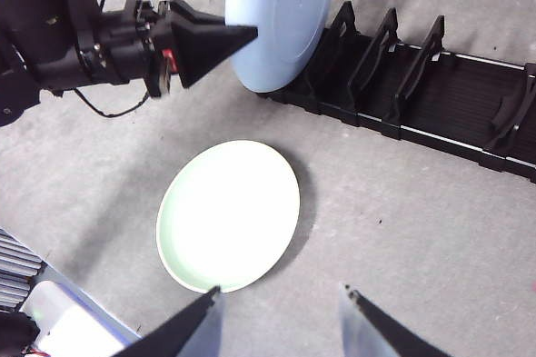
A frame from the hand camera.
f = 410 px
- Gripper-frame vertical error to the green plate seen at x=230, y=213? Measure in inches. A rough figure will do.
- down: 5 inches
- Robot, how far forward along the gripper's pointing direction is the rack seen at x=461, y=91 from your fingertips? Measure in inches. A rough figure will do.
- 14 inches
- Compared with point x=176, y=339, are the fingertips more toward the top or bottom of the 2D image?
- top
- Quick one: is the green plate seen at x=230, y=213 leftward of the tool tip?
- yes
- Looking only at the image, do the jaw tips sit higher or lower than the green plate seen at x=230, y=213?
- lower
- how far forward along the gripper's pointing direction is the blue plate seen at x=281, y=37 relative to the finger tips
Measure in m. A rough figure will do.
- 0.33 metres
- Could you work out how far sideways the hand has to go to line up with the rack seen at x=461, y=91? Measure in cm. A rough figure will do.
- right: 19 centimetres
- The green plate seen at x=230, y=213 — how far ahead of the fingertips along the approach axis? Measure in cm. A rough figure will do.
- 38 centimetres
